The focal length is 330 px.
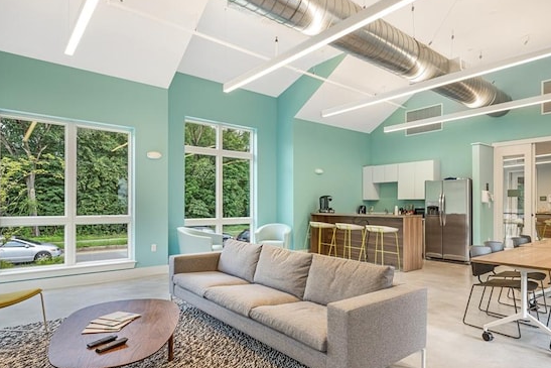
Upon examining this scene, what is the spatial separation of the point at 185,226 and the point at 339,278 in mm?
4222

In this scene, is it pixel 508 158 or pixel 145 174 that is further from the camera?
pixel 508 158

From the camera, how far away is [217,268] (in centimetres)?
411

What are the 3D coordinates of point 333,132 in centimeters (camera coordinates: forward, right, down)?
(802, 141, -124)

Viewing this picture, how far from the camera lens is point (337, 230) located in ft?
23.5

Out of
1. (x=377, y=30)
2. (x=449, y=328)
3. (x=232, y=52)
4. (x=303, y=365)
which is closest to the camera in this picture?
(x=303, y=365)

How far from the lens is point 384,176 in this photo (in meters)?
8.27

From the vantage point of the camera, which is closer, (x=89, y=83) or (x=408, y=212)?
(x=89, y=83)

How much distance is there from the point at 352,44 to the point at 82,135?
4.17 meters

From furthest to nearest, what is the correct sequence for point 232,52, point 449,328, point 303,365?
point 232,52 > point 449,328 > point 303,365

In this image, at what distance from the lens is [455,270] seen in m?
5.80

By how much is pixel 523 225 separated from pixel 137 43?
7496 mm

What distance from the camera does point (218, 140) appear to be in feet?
22.2

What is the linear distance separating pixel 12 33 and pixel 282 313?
483 centimetres

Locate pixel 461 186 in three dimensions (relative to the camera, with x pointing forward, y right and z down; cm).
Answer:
(662, 374, 4)

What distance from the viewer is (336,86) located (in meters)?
6.86

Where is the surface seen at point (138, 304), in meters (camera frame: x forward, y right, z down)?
(2.85, -1.17, 1.04)

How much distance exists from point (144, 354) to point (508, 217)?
7233 mm

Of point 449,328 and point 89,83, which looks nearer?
point 449,328

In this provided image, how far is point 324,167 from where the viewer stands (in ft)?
25.6

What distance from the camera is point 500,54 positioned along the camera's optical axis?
6.16 m

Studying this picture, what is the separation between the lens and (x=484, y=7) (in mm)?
4679

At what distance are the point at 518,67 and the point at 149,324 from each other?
764 centimetres
